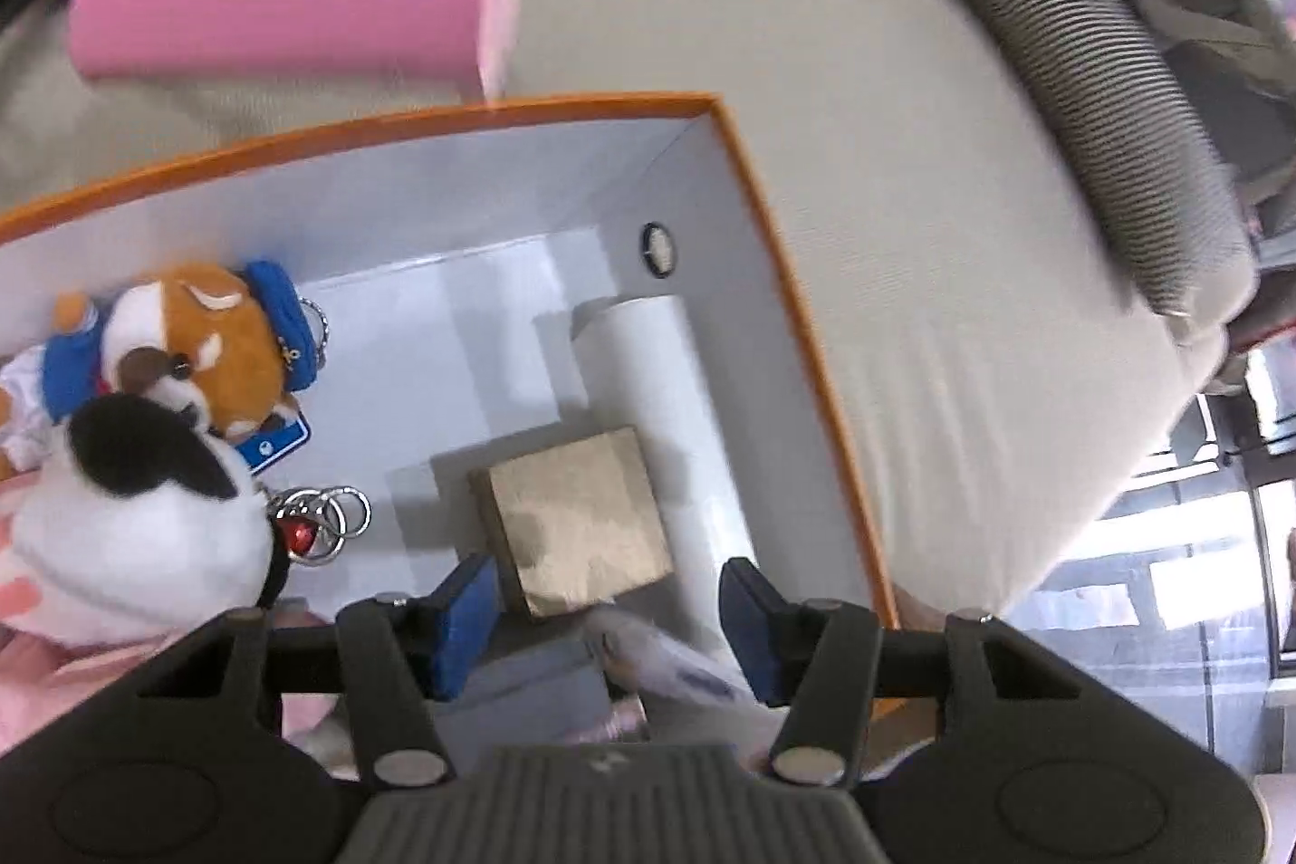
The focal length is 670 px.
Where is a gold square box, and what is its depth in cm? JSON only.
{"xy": [574, 522], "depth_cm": 22.8}
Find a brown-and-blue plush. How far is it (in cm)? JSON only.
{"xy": [189, 345], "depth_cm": 17.0}
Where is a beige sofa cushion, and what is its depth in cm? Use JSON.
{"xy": [896, 164], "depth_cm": 40.2}
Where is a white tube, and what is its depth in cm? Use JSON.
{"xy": [651, 381], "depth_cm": 24.9}
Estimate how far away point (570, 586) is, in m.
0.221
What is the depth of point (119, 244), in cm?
14.5
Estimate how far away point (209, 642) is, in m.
0.073
